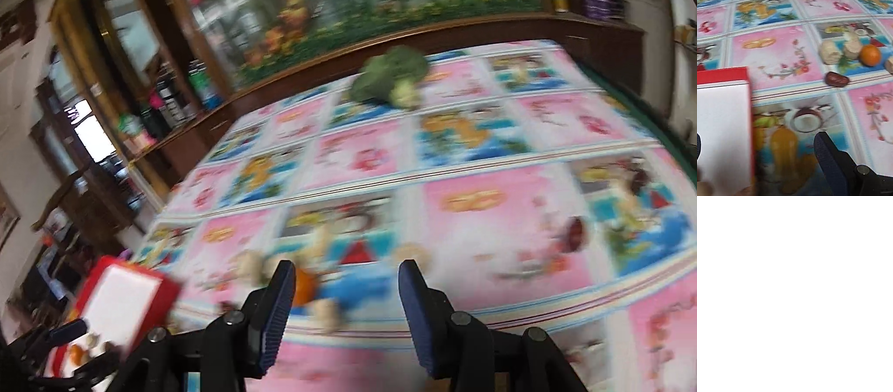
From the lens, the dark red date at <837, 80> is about 209 mm away.
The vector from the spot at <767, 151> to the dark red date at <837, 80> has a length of 114 mm.
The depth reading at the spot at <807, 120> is 192 mm.
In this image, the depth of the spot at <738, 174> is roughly 151 mm.
